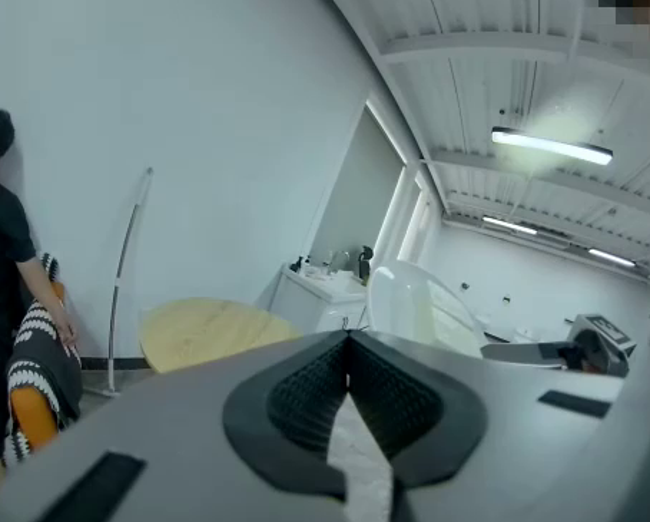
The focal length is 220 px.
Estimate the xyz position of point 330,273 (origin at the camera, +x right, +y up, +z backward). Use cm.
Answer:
(4.3, -10.9, -192.2)

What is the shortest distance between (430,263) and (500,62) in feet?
13.733

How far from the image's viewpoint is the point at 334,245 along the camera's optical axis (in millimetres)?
2187

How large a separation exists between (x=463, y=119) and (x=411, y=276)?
256.5cm

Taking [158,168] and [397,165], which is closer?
[158,168]

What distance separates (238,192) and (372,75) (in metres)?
1.601

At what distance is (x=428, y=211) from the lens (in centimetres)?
370.9

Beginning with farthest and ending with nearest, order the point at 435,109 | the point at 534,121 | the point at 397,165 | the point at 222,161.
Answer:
1. the point at 397,165
2. the point at 435,109
3. the point at 534,121
4. the point at 222,161

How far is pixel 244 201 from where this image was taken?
1.210 m

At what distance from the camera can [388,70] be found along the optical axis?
53.66 inches

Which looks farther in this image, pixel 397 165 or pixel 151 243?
pixel 397 165

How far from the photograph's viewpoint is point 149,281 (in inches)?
38.59

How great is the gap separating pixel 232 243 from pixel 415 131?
2250mm

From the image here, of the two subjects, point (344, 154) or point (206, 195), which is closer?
point (206, 195)

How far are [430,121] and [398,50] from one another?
3.647 ft

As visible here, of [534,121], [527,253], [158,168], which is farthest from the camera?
[527,253]

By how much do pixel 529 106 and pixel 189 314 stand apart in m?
2.740

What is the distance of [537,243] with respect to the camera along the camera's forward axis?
3.205m

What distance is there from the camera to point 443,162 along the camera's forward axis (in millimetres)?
2494

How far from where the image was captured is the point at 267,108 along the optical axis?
1057mm

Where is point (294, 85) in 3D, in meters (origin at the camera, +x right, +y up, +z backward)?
(-0.220, 1.085, -1.094)

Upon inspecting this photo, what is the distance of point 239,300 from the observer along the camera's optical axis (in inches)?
56.66

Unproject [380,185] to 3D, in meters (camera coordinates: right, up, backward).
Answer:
(0.645, 0.883, -2.388)
